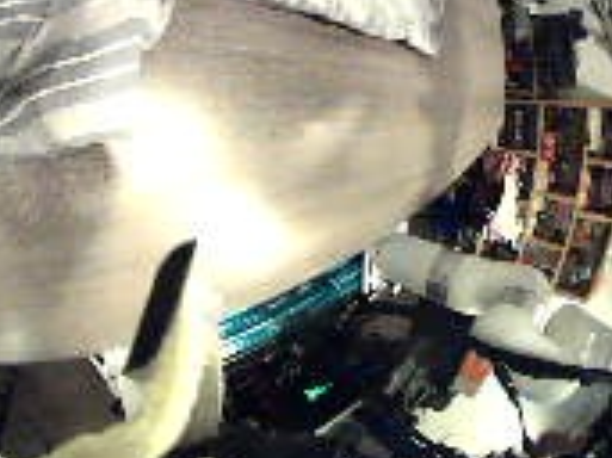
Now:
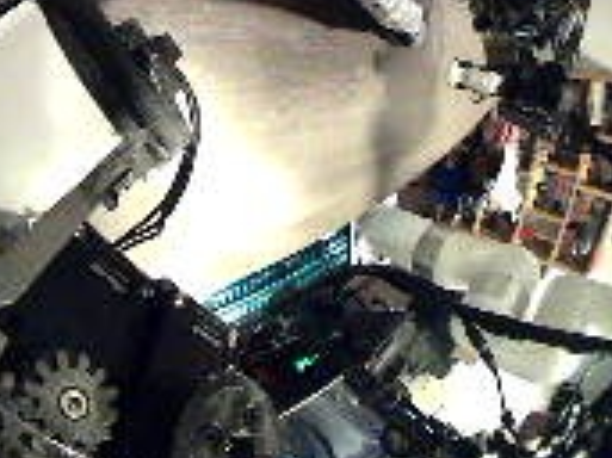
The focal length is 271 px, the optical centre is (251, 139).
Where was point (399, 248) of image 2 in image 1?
[411, 273]
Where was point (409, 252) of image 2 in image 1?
[422, 277]
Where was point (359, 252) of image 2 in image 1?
[371, 278]
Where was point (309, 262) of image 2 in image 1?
[320, 291]
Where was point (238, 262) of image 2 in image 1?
[260, 286]
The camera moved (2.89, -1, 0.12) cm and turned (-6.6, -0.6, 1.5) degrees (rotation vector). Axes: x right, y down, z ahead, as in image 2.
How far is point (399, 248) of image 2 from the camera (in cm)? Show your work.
Match in image 1: (411, 273)
Lens distortion: too large to triangulate
Depth by eye ≈ 40.3 cm
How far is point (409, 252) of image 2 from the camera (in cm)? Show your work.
Match in image 1: (422, 277)
Lens distortion: too large to triangulate
Depth by eye ≈ 38.6 cm
